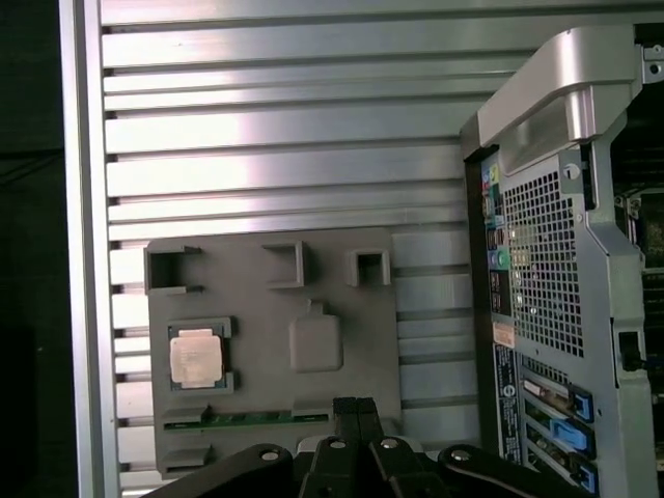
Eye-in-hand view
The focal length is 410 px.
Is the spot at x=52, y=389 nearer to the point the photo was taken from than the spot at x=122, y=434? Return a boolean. false
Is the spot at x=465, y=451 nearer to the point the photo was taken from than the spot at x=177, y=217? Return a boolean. true
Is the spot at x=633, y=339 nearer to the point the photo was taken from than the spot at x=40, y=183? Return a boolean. true
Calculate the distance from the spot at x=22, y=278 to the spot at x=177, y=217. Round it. It's about 1.13 meters.
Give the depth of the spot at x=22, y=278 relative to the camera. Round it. 1.20 meters from the camera.
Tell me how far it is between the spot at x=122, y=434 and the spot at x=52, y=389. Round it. Just about 1.05 meters.
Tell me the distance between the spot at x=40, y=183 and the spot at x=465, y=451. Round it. Just about 1.45 meters.
